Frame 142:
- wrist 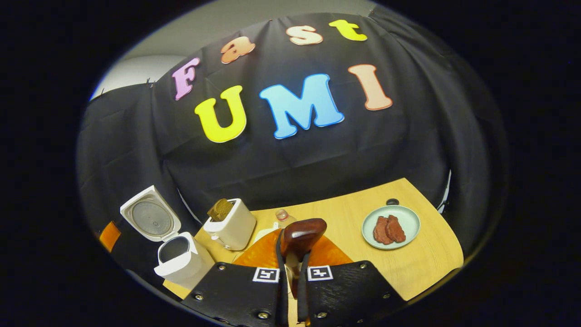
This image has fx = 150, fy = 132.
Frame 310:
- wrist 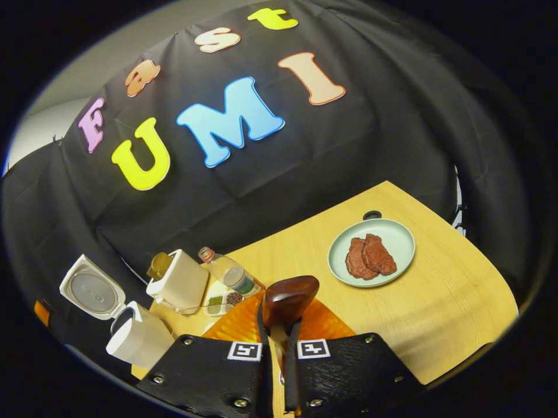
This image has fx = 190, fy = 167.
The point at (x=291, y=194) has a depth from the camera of 70.2cm.
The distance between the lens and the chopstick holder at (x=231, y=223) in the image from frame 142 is 48.8cm.
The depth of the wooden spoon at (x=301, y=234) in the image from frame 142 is 8.3cm.
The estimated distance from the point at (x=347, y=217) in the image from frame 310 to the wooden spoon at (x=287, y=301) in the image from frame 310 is 48.3cm.
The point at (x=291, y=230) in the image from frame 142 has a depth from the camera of 8.6cm.
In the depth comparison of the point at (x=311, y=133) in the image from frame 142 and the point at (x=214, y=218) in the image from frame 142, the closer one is the point at (x=214, y=218) in the image from frame 142.
